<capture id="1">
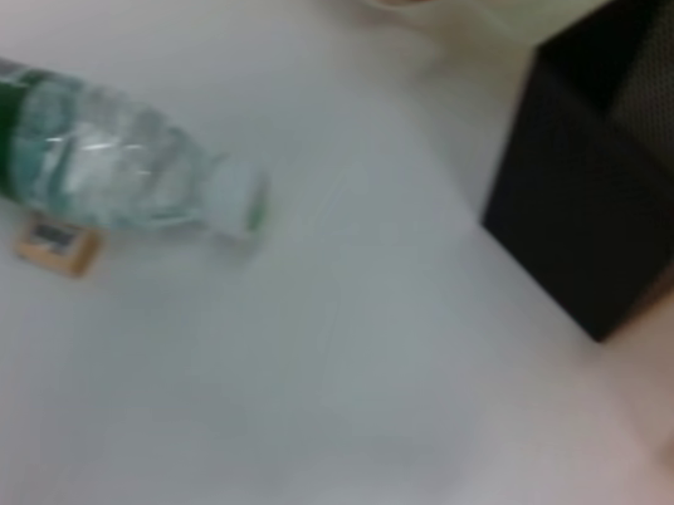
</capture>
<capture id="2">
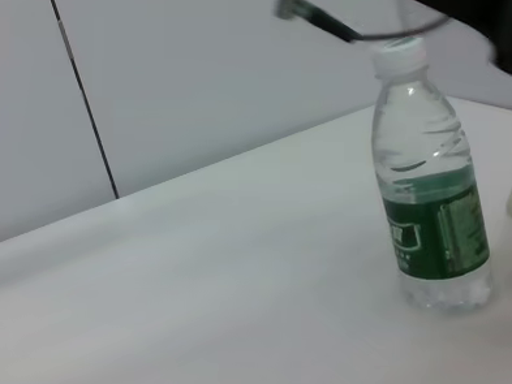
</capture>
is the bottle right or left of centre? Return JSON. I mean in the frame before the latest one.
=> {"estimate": "left"}
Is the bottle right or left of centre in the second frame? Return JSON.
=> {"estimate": "right"}
